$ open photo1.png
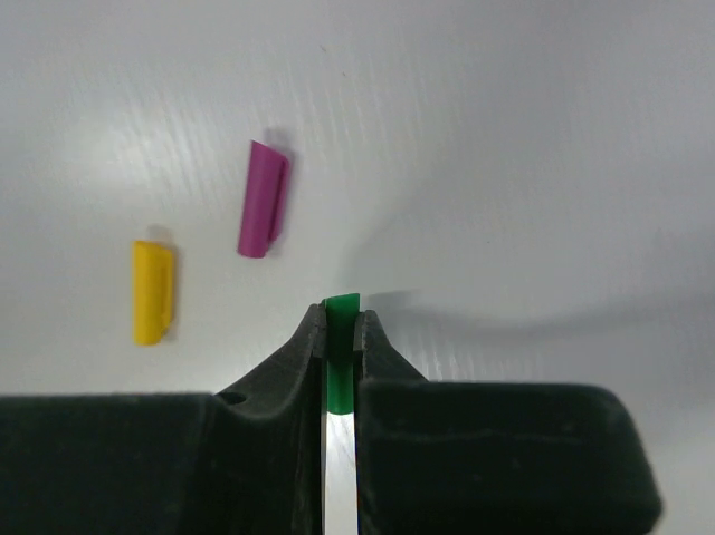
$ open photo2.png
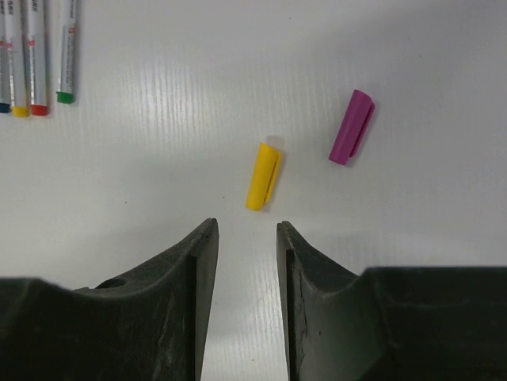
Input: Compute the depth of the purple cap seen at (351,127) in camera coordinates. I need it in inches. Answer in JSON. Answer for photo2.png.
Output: {"value_in": 7}
